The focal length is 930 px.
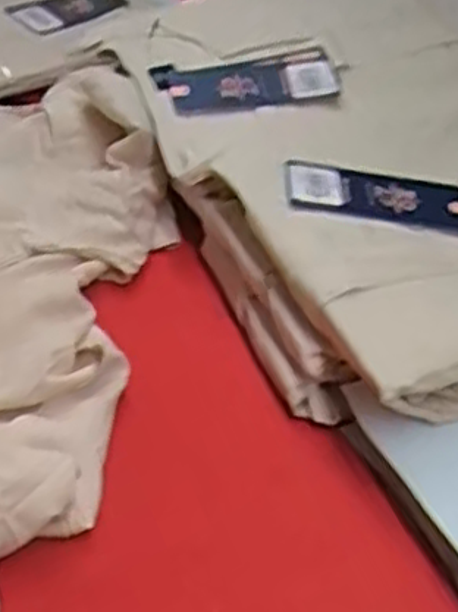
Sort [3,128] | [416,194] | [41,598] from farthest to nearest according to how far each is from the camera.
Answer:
[3,128] > [416,194] > [41,598]

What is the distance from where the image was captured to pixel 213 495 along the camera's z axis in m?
0.571

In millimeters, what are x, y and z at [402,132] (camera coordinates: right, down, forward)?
(121, -121, 659)

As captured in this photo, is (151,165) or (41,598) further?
(151,165)

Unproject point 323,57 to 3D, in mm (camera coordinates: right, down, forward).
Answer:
(70, -185, 702)

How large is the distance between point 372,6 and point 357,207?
255mm

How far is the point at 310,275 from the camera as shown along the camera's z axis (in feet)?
1.776

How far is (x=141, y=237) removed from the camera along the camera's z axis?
0.643 metres

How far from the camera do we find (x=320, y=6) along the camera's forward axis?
76.2 cm

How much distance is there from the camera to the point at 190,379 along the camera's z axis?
586mm

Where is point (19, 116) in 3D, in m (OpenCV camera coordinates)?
(-0.159, -0.144, 0.698)

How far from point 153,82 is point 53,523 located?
1.181 ft

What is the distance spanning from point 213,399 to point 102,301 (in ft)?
0.326

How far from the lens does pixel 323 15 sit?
0.753m

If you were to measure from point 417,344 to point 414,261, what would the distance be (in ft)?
0.212

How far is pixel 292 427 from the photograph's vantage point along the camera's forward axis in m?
0.569

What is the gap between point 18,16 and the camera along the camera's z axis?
0.871 m

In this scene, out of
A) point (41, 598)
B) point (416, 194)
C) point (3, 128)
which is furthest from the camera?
point (3, 128)

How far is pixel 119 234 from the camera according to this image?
0.632 meters

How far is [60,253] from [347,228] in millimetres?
187

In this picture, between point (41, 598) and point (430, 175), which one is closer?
point (41, 598)

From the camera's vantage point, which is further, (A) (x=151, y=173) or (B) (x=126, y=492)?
(A) (x=151, y=173)

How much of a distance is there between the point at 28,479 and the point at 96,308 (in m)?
0.171
